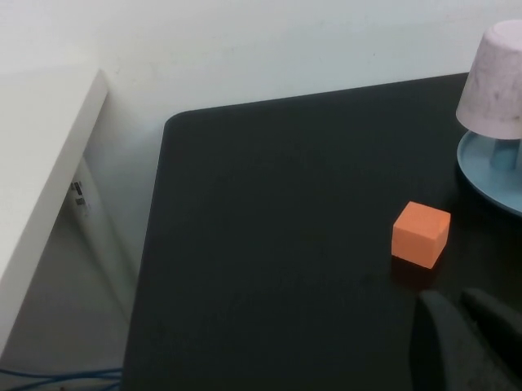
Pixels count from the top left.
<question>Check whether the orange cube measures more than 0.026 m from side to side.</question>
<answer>Yes</answer>
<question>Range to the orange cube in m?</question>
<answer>~0.441 m</answer>
